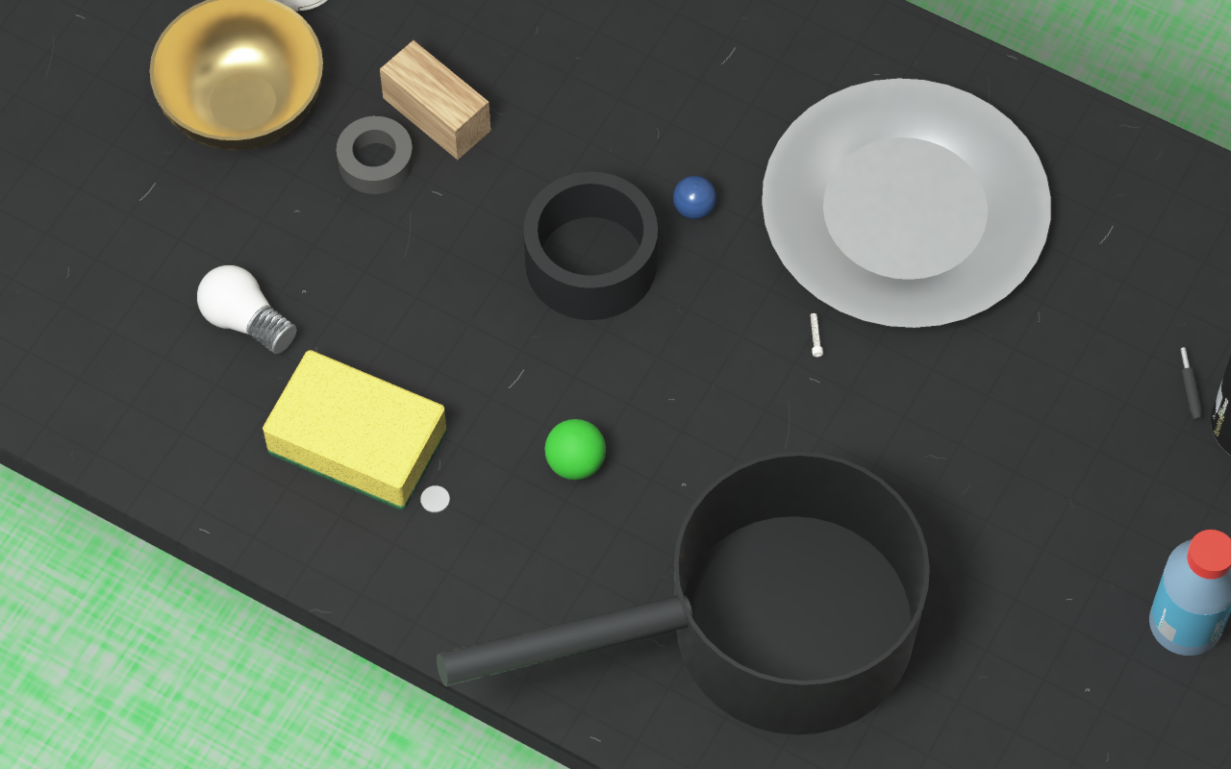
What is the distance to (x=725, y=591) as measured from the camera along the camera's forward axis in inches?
91.98

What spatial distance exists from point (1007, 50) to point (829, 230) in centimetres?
21.1

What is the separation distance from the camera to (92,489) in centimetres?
237.8

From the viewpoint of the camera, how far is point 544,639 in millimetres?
2202

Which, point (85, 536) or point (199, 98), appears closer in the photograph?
point (199, 98)

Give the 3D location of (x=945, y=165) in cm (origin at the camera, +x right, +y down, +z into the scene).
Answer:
(24.4, -16.1, 249.4)

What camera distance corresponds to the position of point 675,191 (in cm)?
246.2

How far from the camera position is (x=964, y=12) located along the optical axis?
3.30 metres

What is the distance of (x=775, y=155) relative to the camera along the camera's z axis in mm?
2487

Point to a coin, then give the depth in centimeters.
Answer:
[435,499], 237.2 centimeters

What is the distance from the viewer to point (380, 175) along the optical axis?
8.118 feet

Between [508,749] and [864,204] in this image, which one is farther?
[508,749]

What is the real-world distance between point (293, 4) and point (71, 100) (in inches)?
7.15

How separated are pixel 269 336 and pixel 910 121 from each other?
19.80 inches

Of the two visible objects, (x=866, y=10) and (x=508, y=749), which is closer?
(x=866, y=10)

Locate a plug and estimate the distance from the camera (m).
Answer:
[1191,387], 2.403 m

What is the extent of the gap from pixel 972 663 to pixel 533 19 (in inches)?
24.04

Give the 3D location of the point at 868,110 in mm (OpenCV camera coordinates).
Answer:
(188, -204, 2508)

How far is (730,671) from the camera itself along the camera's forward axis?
222.7cm
